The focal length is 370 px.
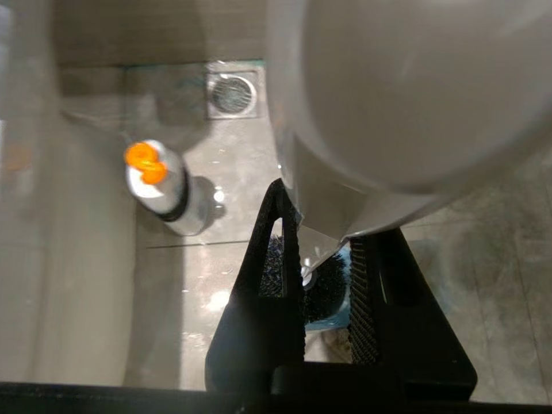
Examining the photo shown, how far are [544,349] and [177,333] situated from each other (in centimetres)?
62.0

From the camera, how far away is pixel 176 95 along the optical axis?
73.0 cm

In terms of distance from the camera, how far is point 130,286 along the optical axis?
63.2 cm

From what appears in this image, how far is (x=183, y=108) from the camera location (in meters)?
0.72

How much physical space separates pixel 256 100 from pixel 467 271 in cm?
50.3

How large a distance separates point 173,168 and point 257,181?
0.25 metres

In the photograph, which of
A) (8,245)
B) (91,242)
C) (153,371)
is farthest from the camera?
(153,371)

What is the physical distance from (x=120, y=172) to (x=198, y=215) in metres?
0.17

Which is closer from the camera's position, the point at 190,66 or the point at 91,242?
the point at 91,242

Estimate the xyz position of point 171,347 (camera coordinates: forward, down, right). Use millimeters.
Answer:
(620, 233, -173)

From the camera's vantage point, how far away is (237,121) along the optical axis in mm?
720

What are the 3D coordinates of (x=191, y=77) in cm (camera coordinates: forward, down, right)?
(74.0, -25.6, -16.7)

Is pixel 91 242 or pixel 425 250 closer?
pixel 91 242

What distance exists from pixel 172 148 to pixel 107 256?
9.40 inches

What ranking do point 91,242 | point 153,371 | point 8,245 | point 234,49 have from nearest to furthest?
point 8,245
point 91,242
point 153,371
point 234,49

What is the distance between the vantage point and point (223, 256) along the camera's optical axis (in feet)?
2.16

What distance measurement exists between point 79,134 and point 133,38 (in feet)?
0.77

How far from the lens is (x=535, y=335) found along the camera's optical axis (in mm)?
617

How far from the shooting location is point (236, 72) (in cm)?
74.5

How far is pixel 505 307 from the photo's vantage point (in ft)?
2.06

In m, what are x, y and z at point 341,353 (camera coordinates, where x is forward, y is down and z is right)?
(0.610, 0.243, 0.109)

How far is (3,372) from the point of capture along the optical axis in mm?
254
